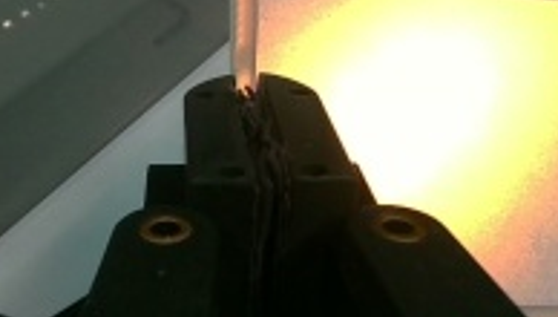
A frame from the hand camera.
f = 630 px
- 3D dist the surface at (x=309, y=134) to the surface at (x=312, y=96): 0.014 meters
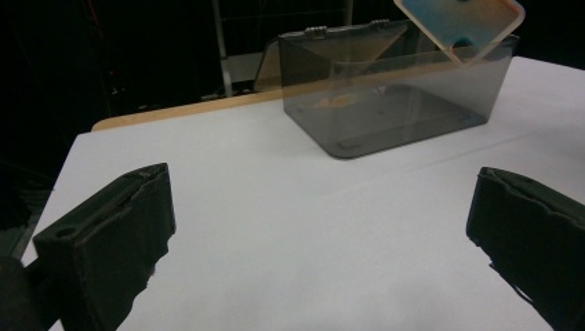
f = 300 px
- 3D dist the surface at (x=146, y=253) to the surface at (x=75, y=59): 1.475 meters
